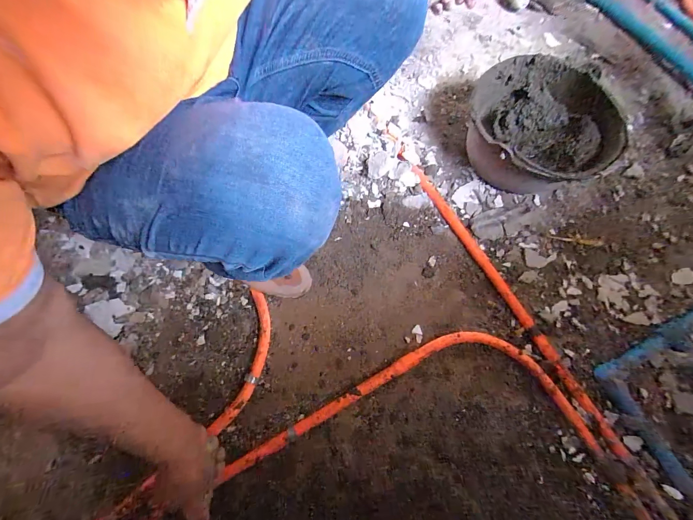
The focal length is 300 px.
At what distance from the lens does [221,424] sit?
511 mm

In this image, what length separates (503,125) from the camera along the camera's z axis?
0.690 meters

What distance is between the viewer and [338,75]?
0.366 m

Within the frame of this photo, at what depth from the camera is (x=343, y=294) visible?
2.043 feet

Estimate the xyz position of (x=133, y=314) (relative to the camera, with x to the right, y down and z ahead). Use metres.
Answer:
(-0.411, 0.106, 0.589)

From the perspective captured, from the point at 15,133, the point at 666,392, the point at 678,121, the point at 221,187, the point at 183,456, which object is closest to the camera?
the point at 15,133

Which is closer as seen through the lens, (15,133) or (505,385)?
(15,133)

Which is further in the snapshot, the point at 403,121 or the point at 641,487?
the point at 403,121

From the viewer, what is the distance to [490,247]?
64.6cm

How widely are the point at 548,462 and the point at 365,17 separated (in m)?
0.709

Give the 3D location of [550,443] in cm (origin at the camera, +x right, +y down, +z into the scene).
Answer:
(35.5, 31.8, 52.9)

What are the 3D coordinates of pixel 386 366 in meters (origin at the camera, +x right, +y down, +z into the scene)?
(0.074, 0.196, 0.559)

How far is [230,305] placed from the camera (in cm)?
60.8

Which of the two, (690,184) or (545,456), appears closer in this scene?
(545,456)

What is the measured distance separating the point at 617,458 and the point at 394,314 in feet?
1.410

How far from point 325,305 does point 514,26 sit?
0.927m

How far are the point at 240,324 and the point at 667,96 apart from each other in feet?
4.027

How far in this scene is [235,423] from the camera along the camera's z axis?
53.3 centimetres

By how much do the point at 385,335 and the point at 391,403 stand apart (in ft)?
0.395

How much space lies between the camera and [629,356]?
58.3 centimetres

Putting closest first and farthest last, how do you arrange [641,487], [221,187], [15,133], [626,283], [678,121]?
[15,133] < [221,187] < [641,487] < [626,283] < [678,121]

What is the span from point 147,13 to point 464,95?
790 millimetres

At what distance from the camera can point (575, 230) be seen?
0.665 m
